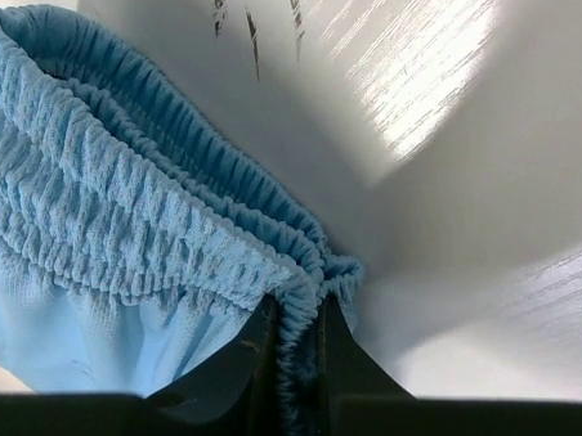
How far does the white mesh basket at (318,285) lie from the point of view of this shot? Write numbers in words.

No white mesh basket visible

If you measured straight from the white table at (544,129) to point (228,257) with a ruler, what would you get? Write numbers in words.

Eight centimetres

